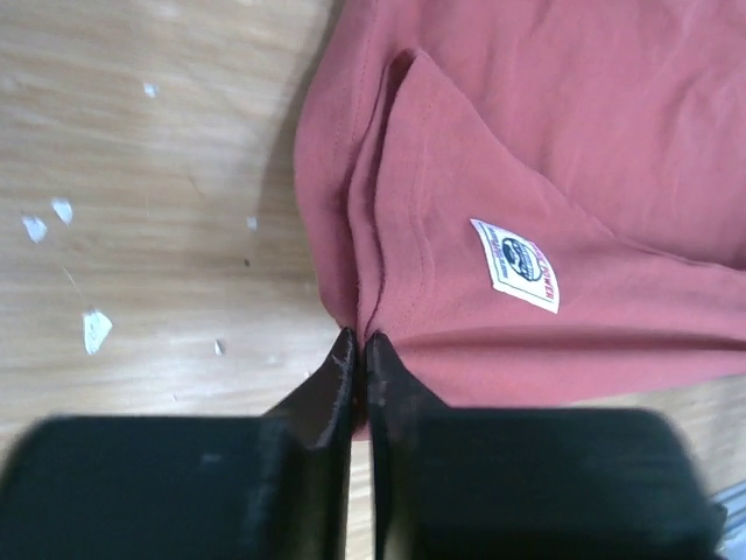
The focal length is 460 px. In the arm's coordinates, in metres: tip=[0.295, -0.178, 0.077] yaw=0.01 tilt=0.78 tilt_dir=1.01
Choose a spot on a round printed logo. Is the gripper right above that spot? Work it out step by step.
Round printed logo: at (521, 259)
Spot straight below the gripper: (293, 291)
Offset right in the picture ~ 0.113 m
Offset up in the picture ~ 0.009 m
Picture right, in the arm's axes = (cos(yaw), sin(yaw)) = (cos(0.01), sin(0.01)) = (1.000, 0.010)
Picture up, in the arm's axes = (-sin(yaw), cos(yaw)) = (-0.010, 1.000)
Move = offset right * picture right + offset up * picture up = 0.113 * (1.000, 0.010) + 0.009 * (-0.010, 1.000) = (0.113, 0.010) m
Target = tip + move = (0.295, -0.178) + (0.113, 0.010) = (0.408, -0.168) m
Length of the move = sqrt(0.113**2 + 0.010**2) = 0.113 m
Lined up (within 0.02 m)? 0.113 >= 0.02, so no
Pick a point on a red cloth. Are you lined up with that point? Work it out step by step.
Red cloth: at (578, 125)
Spot straight below the gripper: (293, 291)
Offset right in the picture ~ 0.168 m
Offset up in the picture ~ 0.079 m
Picture right, in the arm's axes = (cos(yaw), sin(yaw)) = (cos(0.01), sin(0.01)) = (1.000, 0.010)
Picture up, in the arm's axes = (-sin(yaw), cos(yaw)) = (-0.010, 1.000)
Move = offset right * picture right + offset up * picture up = 0.168 * (1.000, 0.010) + 0.079 * (-0.010, 1.000) = (0.167, 0.081) m
Target = tip + move = (0.295, -0.178) + (0.167, 0.081) = (0.462, -0.097) m
Length of the move = sqrt(0.167**2 + 0.081**2) = 0.186 m
Lined up (within 0.02 m)? 0.186 >= 0.02, so no
